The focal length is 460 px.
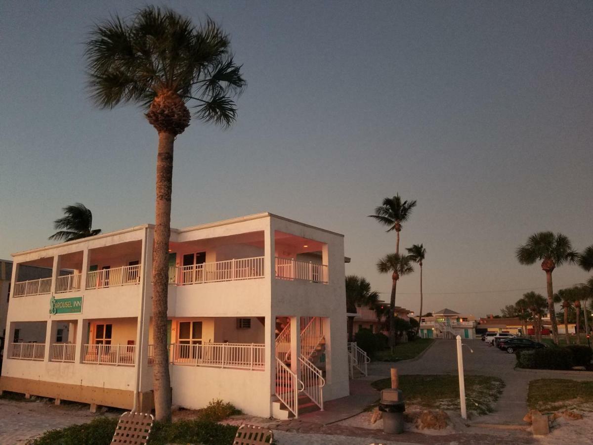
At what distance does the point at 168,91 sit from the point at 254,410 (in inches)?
408

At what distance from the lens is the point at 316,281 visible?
1767cm

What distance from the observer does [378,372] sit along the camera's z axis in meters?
25.6

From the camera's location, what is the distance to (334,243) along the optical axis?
18.8 m

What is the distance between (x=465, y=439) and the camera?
11211 millimetres

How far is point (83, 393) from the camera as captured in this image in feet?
61.7

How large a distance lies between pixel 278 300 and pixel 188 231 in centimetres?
529

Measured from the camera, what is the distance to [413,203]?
44469mm

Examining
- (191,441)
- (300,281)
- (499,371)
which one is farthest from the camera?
(499,371)

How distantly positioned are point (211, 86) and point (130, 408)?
11.8 metres

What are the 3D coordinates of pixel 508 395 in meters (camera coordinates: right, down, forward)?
(7.71, 6.31, 16.91)

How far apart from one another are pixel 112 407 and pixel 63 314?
5.28 meters

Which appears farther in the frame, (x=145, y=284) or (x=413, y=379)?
(x=413, y=379)

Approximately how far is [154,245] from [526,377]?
17.8 m

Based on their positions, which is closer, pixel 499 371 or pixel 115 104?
pixel 115 104

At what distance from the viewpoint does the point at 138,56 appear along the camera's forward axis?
14.0m

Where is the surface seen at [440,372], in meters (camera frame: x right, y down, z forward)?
(7.92, 8.25, 25.61)

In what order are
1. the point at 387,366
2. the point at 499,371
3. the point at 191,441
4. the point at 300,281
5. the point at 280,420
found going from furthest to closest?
the point at 387,366
the point at 499,371
the point at 300,281
the point at 280,420
the point at 191,441

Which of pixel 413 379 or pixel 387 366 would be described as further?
pixel 387 366

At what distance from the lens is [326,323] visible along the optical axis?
1788cm

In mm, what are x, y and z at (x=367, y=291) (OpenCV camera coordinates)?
(6409, 6231, 41656)

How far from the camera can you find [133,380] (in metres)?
17.0

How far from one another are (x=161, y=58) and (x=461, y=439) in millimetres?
13277
